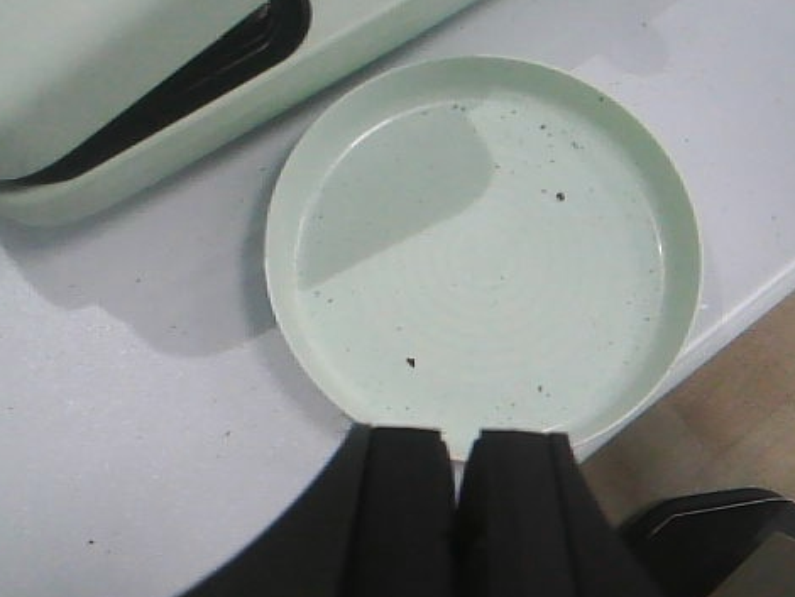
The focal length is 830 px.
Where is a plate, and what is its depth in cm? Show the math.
Position in the image: (484, 244)
Edge pixels: (266, 276), (697, 236)
Size in pixels = √((697 − 266)² + (276 − 236)²) = 433 px
Actual size ≈ 18.4 cm
Distance from the camera = focal length × actual size / size in pixels = 830 × 18.4 / 433 = 35.3 cm
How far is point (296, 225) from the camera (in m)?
0.36
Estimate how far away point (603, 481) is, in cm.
113.1
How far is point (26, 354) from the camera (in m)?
0.34
